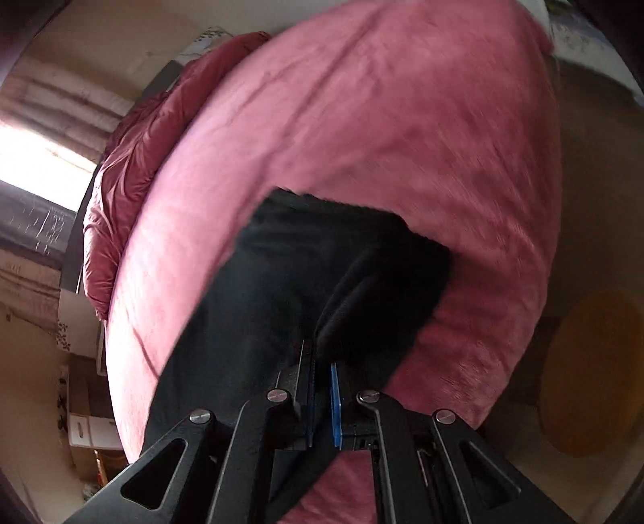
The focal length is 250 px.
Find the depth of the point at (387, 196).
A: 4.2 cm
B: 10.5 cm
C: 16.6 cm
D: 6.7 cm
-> C
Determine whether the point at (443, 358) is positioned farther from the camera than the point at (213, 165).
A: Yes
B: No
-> B
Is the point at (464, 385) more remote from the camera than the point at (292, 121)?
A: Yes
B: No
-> B
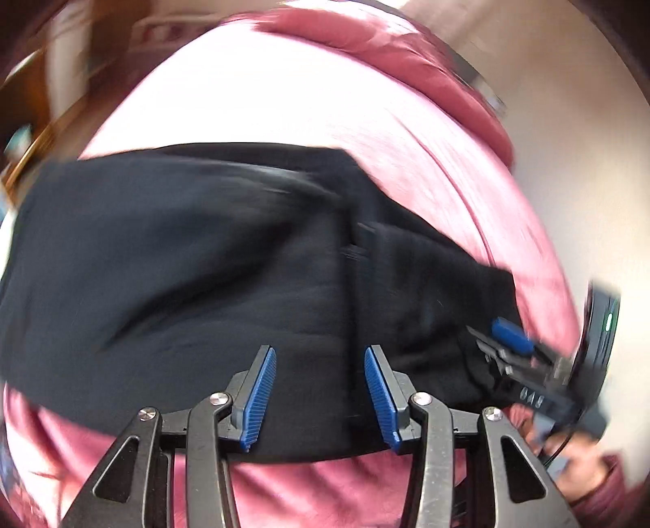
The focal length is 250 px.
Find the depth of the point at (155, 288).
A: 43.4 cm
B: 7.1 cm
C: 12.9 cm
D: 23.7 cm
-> C
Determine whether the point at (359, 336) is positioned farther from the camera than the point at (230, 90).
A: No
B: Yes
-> A
